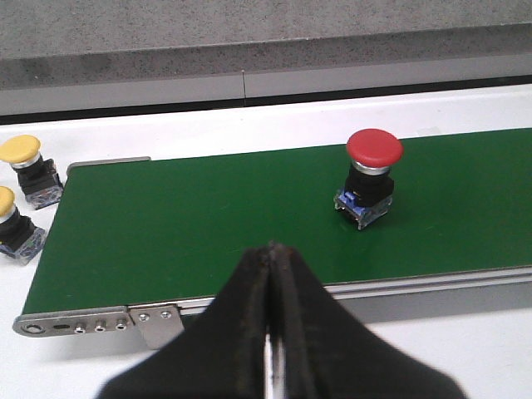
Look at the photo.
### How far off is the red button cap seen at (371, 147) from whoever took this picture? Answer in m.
About 0.301 m

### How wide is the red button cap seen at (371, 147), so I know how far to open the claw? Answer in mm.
About 40 mm

